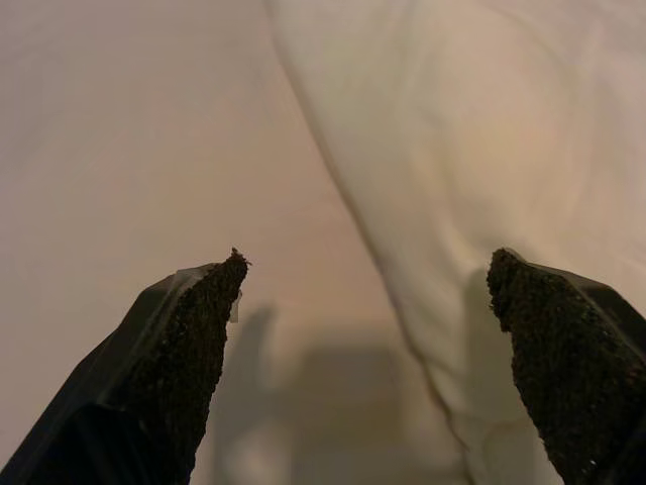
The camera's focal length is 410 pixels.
the spot at pixel (378, 184) or the spot at pixel (130, 375) farther away:
spot at pixel (378, 184)
the spot at pixel (394, 244) depth from viewpoint (mm):
151
depth to the spot at pixel (399, 399) (mm):
143
